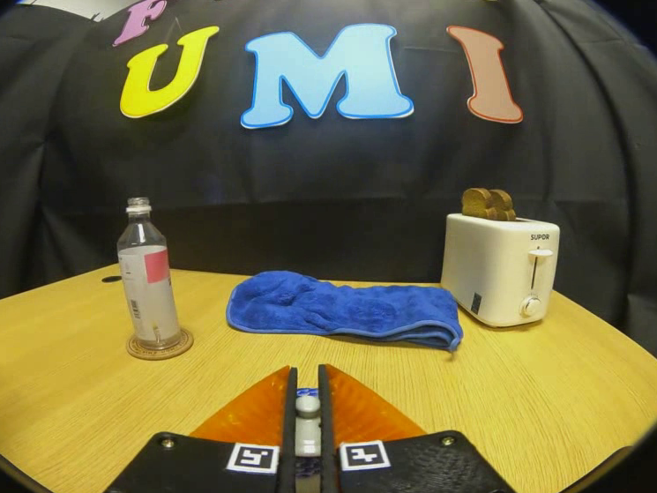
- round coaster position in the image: 160,347
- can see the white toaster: 1.
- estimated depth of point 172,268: 63.7 cm.
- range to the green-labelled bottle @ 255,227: Not in frame.
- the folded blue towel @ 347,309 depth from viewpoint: 38.4 cm.
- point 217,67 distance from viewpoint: 51.6 cm.
